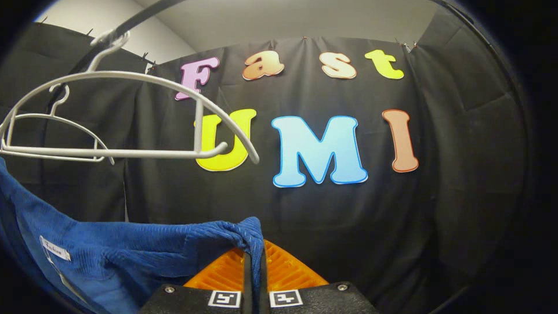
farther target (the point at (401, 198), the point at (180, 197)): The point at (180, 197)
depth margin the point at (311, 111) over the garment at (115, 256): 0.646 m
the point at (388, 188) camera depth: 0.622 m
